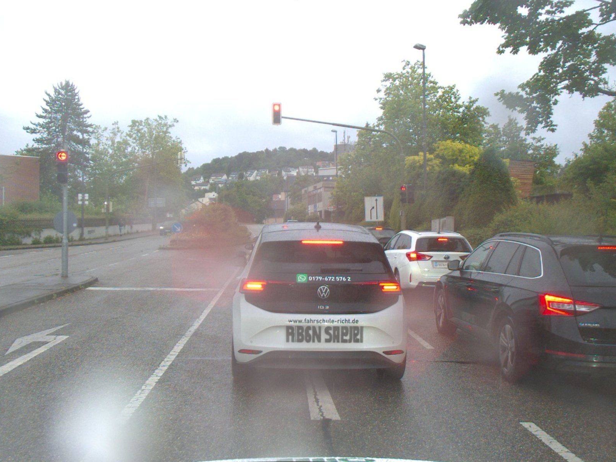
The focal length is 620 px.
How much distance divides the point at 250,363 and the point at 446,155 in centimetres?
4560

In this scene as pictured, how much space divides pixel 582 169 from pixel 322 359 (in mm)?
21246

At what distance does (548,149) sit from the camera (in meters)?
80.1

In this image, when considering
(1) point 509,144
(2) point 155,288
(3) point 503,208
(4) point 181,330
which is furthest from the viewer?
(1) point 509,144

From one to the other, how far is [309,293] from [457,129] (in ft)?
170

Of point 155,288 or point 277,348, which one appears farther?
point 155,288

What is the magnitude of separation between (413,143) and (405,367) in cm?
4924

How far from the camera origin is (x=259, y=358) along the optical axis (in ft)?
19.0

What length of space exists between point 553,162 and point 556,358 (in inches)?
3150

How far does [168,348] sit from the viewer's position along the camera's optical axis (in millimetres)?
7768

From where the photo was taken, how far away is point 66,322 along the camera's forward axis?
9.85 m

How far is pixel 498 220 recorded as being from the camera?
22090 millimetres

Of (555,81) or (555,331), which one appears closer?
(555,331)

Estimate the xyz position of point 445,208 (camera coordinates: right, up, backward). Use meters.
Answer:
(6.44, 0.99, -29.23)

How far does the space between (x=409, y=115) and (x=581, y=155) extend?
29.3 metres

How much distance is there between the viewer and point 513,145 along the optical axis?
251 ft

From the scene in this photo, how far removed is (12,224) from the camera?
42.4m

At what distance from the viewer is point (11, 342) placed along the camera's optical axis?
320 inches

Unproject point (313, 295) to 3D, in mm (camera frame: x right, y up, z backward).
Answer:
(56, -570, -5763)

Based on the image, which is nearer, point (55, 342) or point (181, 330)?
point (55, 342)

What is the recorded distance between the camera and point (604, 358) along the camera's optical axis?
17.9 feet

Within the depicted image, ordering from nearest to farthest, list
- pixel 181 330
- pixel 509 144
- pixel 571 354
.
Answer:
pixel 571 354 → pixel 181 330 → pixel 509 144

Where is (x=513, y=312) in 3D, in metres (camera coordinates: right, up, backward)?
(2.15, -0.81, -6.57)
